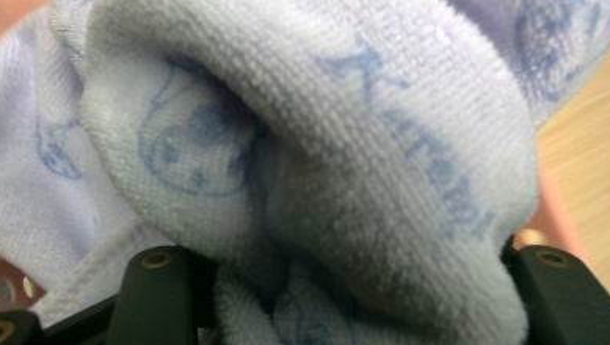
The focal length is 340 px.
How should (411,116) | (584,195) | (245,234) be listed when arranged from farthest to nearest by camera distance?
(584,195) > (245,234) > (411,116)

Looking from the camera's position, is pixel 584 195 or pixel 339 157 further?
pixel 584 195

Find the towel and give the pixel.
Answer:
(322, 162)

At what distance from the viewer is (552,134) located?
0.290 meters

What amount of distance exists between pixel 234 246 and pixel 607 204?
1.157ft

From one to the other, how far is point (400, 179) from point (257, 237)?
0.034 meters

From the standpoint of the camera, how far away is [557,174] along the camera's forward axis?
280 mm

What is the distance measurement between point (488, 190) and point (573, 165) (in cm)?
30.8

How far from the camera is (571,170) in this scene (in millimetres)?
288

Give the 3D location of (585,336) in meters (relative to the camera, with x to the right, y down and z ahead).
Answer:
(0.043, 0.025, 0.052)

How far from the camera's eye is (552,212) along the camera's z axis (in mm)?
268

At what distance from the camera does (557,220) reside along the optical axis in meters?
0.268

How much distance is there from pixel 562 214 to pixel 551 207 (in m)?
0.012

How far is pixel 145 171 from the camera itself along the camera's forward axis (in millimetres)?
68

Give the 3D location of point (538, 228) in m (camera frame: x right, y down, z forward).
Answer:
(0.178, 0.042, 0.259)

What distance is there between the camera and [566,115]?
0.303 meters

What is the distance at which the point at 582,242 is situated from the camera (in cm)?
27.1

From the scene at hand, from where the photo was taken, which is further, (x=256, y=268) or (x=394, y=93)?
(x=256, y=268)
